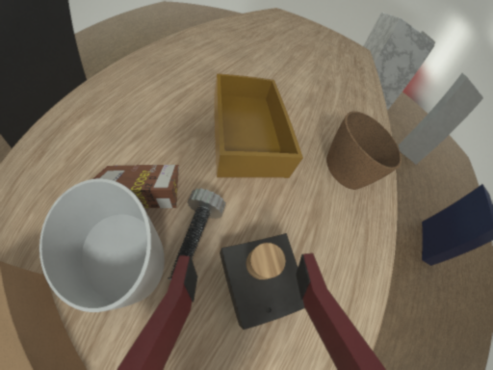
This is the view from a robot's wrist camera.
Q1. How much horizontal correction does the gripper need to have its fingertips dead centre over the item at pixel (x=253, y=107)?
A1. 8 in.

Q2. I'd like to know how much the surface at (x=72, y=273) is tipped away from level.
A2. 87°.

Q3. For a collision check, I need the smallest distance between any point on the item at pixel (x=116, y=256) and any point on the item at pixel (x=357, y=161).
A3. 9 in.

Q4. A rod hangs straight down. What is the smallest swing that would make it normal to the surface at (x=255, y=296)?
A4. 0°.

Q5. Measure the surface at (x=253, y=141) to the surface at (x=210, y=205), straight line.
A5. 5 in.

